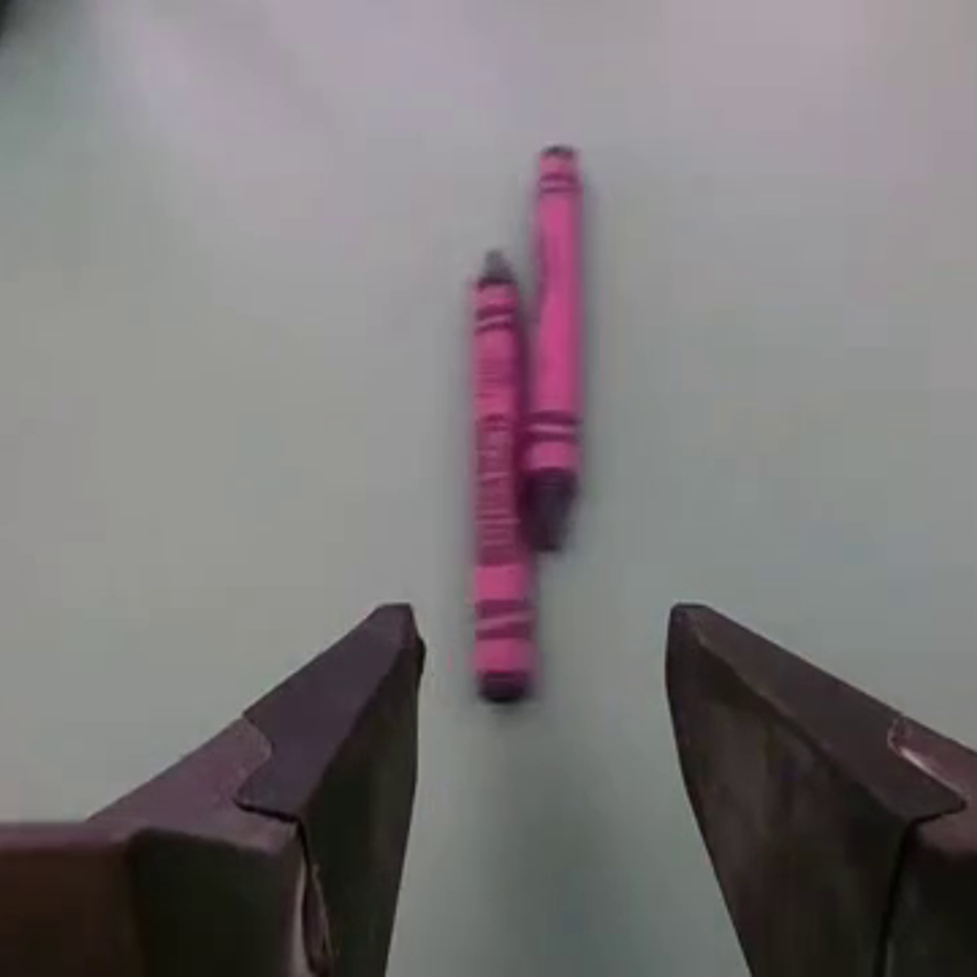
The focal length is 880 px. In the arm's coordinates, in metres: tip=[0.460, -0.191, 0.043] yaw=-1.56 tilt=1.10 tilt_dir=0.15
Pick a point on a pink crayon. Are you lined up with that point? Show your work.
Pink crayon: at (497, 365)
Where the gripper would land if it went straight down: (572, 732)
Gap right in the picture ~ -0.005 m
Gap up in the picture ~ 0.064 m
Picture right, in the arm's axes = (cos(yaw), sin(yaw)) = (cos(-1.56), sin(-1.56)) = (0.011, -1.000)
Picture up, in the arm's axes = (-sin(yaw), cos(yaw)) = (1.000, 0.011)
Move = gap right * picture right + gap up * picture up = -0.005 * (0.011, -1.000) + 0.064 * (1.000, 0.011) = (0.064, 0.006) m
Goal = tip + move = (0.460, -0.191) + (0.064, 0.006) = (0.524, -0.185) m
Distance to move = sqrt(0.064**2 + 0.006**2) = 0.064 m
Lined up (within 0.02 m)? 0.064 >= 0.02, so no
